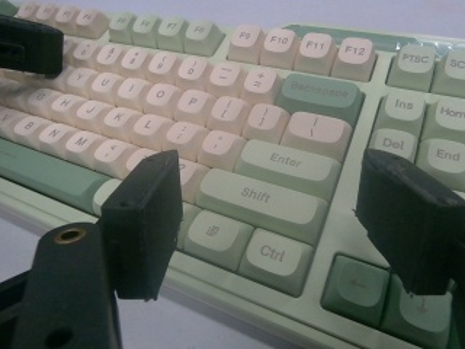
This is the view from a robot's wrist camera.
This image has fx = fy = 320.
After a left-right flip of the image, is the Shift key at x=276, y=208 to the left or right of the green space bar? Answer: left
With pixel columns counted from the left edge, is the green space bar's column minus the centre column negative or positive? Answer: negative
